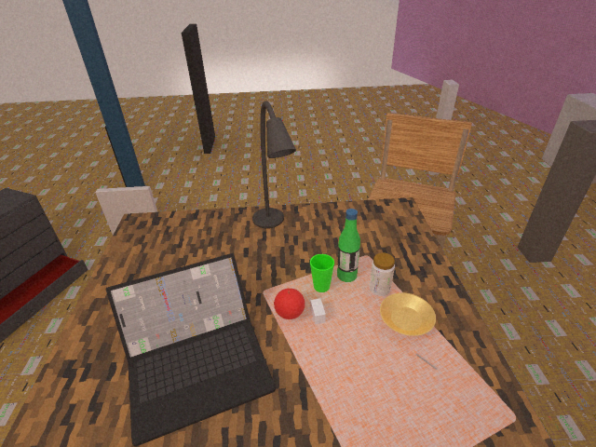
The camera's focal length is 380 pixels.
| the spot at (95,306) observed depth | 41 inches. |
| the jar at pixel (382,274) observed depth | 39 inches. |
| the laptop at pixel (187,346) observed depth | 36 inches. |
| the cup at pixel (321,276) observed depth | 40 inches. |
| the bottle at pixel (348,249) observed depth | 40 inches. |
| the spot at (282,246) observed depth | 49 inches. |
